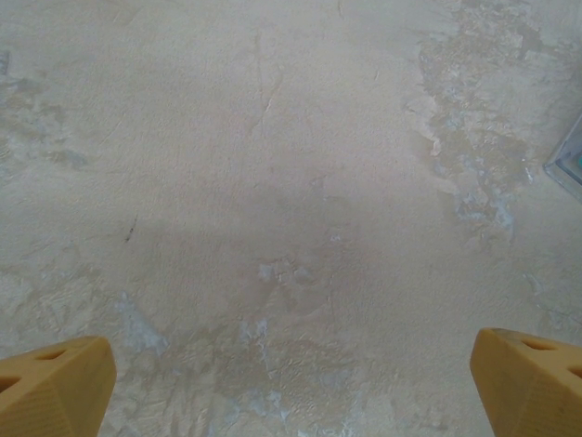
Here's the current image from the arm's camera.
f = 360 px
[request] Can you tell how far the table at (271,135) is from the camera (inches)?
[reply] 8.7 in.
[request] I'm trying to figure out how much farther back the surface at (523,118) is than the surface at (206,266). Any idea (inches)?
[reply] 3.3 in.
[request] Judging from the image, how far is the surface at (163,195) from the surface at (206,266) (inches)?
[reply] 1.8 in.
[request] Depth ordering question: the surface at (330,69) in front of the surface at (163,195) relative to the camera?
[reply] No.
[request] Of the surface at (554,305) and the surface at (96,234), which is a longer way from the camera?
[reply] The surface at (554,305).
